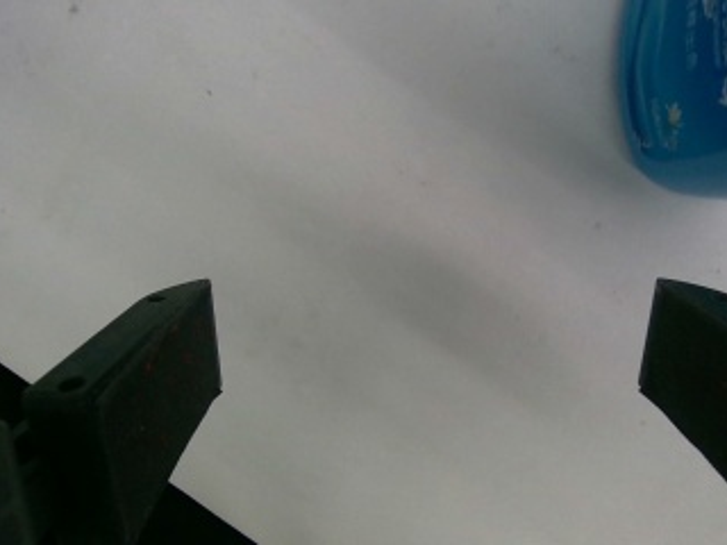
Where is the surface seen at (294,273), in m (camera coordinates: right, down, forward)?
(-0.024, 0.000, 0.171)

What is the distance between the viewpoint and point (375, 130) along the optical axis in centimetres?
16.3

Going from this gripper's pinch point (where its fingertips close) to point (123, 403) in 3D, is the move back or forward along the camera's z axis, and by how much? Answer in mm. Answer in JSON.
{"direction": "back", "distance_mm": 47}

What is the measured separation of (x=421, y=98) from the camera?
0.524ft

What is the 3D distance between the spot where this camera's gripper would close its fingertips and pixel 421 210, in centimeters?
6.0

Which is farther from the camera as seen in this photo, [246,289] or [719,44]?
[246,289]

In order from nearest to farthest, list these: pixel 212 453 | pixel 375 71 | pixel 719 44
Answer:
pixel 719 44 < pixel 375 71 < pixel 212 453

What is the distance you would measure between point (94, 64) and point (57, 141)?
29 mm

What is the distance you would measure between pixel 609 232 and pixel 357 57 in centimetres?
10.1

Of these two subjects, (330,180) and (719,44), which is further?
(330,180)

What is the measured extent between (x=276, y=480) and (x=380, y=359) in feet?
0.197

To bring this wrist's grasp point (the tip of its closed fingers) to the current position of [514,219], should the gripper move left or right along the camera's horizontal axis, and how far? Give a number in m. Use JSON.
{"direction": "right", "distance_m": 0.036}

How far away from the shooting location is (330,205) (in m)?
0.167

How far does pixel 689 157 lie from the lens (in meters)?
0.123

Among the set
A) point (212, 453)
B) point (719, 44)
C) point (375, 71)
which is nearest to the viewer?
point (719, 44)

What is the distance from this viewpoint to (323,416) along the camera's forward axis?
0.177 meters

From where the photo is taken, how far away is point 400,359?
172 mm

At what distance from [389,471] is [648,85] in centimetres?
14.9

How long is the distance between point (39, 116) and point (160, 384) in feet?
0.475

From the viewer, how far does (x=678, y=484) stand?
16.8cm

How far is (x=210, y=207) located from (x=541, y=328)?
12.0cm

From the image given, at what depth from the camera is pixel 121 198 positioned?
17.4cm

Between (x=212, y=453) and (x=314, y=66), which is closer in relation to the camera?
(x=314, y=66)

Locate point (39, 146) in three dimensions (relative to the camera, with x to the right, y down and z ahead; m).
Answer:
(-0.111, -0.044, 0.174)

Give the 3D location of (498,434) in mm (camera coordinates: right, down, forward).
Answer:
(48, 57, 172)

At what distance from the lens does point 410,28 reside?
0.157m

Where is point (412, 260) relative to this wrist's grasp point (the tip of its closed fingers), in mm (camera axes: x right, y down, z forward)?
(3, -11, 55)
